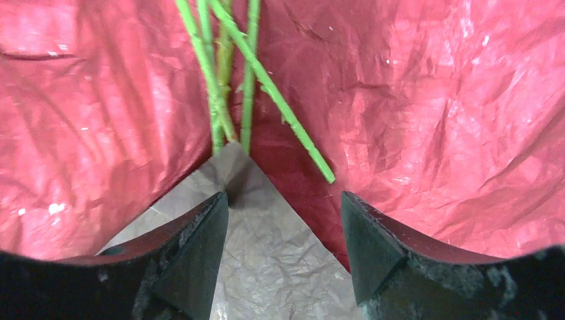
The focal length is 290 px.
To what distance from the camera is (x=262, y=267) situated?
0.604 ft

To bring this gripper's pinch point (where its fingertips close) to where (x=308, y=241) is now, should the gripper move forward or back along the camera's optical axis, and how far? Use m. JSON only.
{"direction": "forward", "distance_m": 0.029}

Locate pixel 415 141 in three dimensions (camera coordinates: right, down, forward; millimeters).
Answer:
(71, -12, 156)

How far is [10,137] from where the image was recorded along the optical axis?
178 mm

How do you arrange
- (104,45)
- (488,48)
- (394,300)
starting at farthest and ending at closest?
1. (104,45)
2. (488,48)
3. (394,300)

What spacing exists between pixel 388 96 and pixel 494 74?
4.8 cm

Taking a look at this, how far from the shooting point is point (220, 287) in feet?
0.625

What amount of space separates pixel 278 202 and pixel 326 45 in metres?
0.090

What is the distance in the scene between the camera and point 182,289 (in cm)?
8.4

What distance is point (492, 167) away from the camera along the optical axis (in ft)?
0.493

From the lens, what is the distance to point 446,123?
14.9 cm

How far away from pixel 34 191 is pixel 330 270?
0.202 meters

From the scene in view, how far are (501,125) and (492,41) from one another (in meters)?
0.041

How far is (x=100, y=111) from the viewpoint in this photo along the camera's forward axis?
165mm

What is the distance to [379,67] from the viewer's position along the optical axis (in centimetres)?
14.4

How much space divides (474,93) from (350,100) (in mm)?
59

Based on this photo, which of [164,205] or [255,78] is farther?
[164,205]

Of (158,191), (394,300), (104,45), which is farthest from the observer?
(158,191)

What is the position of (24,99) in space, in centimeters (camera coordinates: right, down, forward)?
(-15.4, -3.8, 16.9)

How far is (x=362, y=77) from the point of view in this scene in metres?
0.146

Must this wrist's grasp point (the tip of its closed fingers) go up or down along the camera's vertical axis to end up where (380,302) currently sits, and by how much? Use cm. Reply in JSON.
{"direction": "down", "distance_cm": 2.3}

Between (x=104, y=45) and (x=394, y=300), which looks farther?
(x=104, y=45)

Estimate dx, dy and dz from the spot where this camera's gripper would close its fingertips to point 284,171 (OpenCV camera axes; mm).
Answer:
(1, -13, 19)

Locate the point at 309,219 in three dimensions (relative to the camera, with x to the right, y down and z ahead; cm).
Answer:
(1.5, 3.4, 17.7)

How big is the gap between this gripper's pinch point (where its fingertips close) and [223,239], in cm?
3.6

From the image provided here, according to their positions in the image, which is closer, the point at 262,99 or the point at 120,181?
the point at 262,99

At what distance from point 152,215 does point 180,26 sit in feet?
0.371
